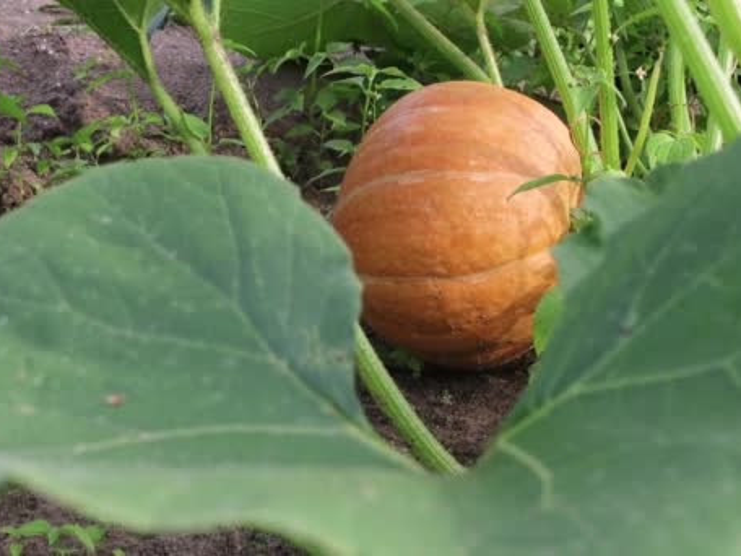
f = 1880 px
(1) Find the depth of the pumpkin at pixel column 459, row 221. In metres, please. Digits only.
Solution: 1.70
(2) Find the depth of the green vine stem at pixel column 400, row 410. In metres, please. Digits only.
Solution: 1.40
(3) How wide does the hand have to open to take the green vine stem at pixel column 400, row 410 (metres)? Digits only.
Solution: 0.02
